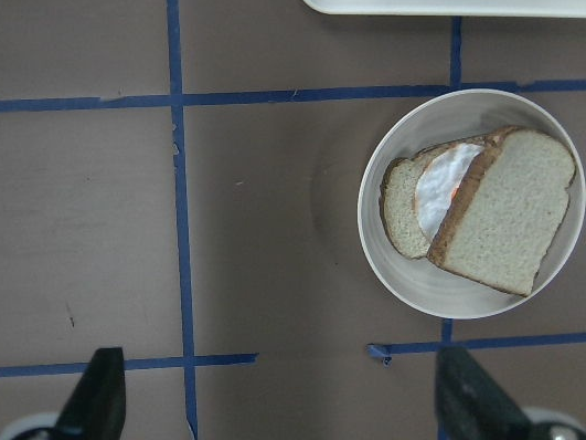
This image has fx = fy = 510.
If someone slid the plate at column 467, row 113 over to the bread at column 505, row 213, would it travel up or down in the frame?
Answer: down
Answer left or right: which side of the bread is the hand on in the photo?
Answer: left
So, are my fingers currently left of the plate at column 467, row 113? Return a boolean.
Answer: True
